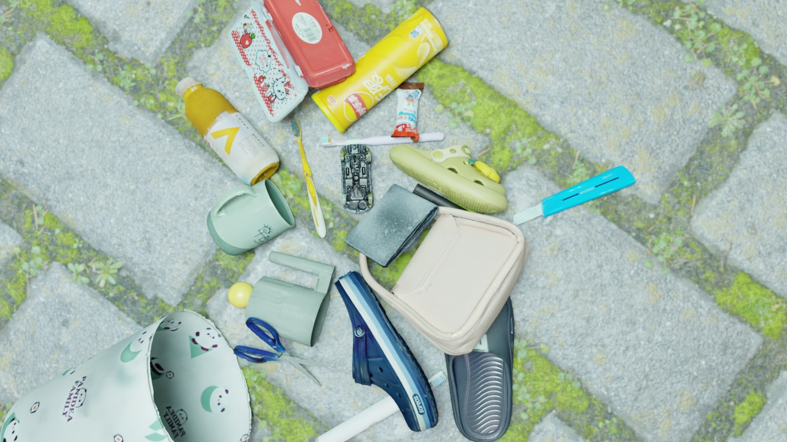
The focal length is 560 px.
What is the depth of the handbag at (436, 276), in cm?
80.4
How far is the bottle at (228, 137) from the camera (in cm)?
85.4
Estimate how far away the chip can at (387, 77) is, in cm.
84.0
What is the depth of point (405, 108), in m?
0.84
